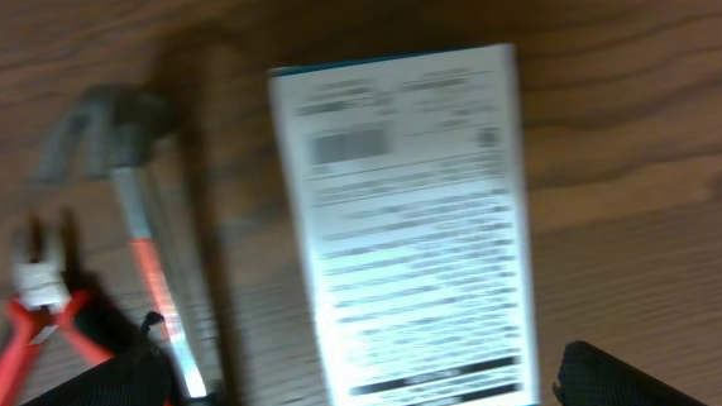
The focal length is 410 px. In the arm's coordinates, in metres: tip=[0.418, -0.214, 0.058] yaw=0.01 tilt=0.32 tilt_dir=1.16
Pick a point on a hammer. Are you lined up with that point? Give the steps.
Hammer: pixel (137, 228)
Where the gripper would land: (336, 292)
Offset right in the image ~ -0.063 m
Offset up in the image ~ 0.030 m
Image right, in the arm's axes = (cos(yaw), sin(yaw)) = (cos(0.01), sin(0.01)) = (1.000, 0.010)
Image up, in the arm's axes = (-sin(yaw), cos(yaw)) = (-0.010, 1.000)
Move = offset right * image right + offset up * image up = -0.063 * (1.000, 0.010) + 0.030 * (-0.010, 1.000) = (-0.063, 0.029) m
Target = tip + move = (0.418, -0.214) + (-0.063, 0.029) = (0.355, -0.185) m
Distance to move = sqrt((-0.063)**2 + 0.029**2) = 0.069 m
Lined up (within 0.02 m)? 0.069 >= 0.02, so no
